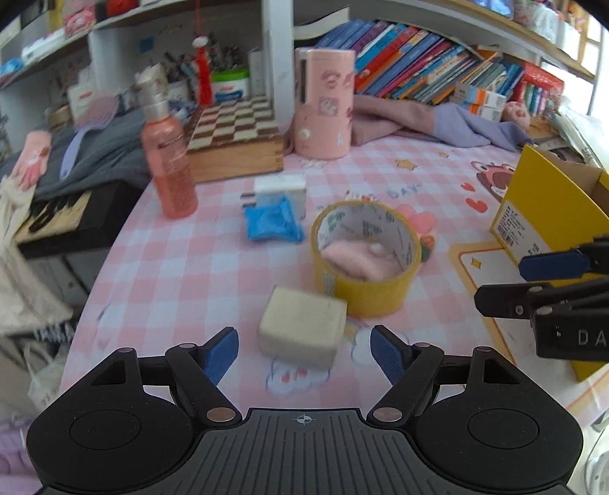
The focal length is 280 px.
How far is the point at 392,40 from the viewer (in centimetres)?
45.4

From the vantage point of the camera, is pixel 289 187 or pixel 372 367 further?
pixel 289 187

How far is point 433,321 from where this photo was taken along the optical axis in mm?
207

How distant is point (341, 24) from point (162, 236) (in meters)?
0.505

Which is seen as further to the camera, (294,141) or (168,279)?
(294,141)

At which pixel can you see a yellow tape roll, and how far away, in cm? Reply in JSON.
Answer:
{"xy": [365, 259], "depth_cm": 21.7}

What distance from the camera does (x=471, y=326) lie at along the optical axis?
0.663 ft

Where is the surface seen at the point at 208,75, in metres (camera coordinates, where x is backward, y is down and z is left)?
(-0.422, -0.346, 0.180)

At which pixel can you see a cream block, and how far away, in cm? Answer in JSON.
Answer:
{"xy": [302, 330], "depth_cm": 17.2}

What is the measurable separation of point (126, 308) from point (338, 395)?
0.187 m

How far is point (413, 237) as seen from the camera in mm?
201

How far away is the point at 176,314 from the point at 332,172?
265mm

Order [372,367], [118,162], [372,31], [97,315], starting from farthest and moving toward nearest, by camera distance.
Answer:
[372,31]
[118,162]
[97,315]
[372,367]

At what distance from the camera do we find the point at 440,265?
0.817 ft

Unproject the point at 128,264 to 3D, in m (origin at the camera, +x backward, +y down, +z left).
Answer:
(-0.247, 0.002, 0.178)

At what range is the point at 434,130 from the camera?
1.483ft

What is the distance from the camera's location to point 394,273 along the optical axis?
21.4cm

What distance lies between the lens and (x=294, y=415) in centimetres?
6.1

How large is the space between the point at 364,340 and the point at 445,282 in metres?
0.099
